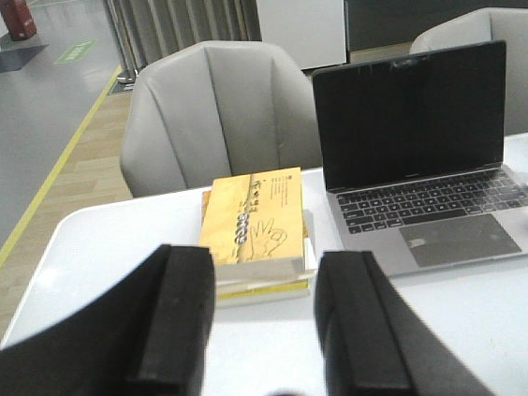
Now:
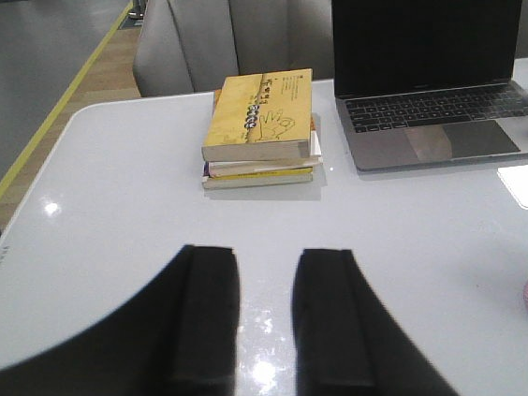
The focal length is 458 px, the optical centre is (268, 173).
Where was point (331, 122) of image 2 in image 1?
[324, 219]
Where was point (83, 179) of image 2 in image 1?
[69, 303]
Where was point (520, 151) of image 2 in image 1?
[521, 251]
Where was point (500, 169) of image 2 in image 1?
[503, 274]
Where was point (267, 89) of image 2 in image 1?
[256, 193]
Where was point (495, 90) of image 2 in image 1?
[488, 176]
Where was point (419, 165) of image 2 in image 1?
[419, 272]
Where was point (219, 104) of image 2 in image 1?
[208, 211]
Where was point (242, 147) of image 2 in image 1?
[233, 267]
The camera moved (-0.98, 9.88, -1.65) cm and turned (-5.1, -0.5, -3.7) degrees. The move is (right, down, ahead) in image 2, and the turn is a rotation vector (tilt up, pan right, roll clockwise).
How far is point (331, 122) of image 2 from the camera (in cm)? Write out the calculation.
Match in image 1: (324, 219)
Lens distortion: small
Corrected for the turn = (324, 219) rotated by (5.1, 0.5, 3.7) degrees = (326, 182)
Shift in y = 182 - 122 = 60 px
Pixels from centre = 182 - 173 = 9 px
Depth = (focal length × move down - pixels from centre × move ahead) / shift = (458 × 9.88 - 9 × (-1.65)) / 60 = (4525.04 - (-14.85)) / 60 = 4539.89 / 60 = 75.7 cm
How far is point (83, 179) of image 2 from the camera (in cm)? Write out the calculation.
Match in image 1: (69, 303)
Lens distortion: small
Corrected for the turn = (69, 303) rotated by (5.1, 0.5, 3.7) degrees = (71, 247)
Shift in y = 247 - 179 = 68 px
Pixels from centre = 247 - 173 = 74 px
Depth = (focal length × move down - pixels from centre × move ahead) / shift = (458 × 9.88 - 74 × (-1.65)) / 68 = (4525.04 - (-122.1)) / 68 = 4647.14 / 68 = 68.3 cm
